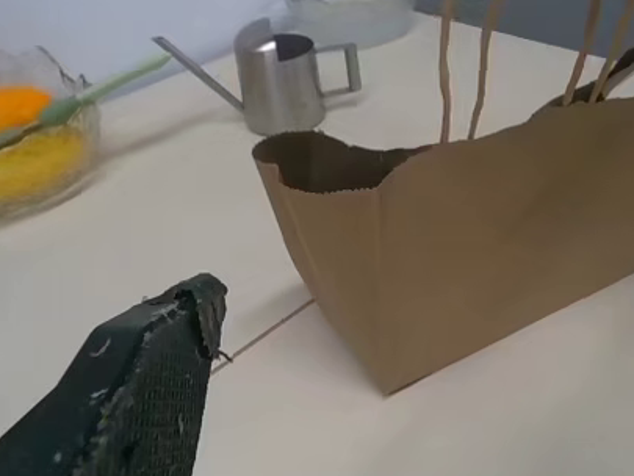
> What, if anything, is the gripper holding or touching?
Nothing that can be seen
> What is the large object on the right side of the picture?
A brown paper bag
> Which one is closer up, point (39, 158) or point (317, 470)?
point (317, 470)
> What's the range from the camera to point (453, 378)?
about 31.9 cm
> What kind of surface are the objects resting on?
The objects are resting on a smooth, pale, off-white surface.
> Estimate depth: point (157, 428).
about 7.7 cm
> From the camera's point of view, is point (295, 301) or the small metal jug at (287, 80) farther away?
the small metal jug at (287, 80)
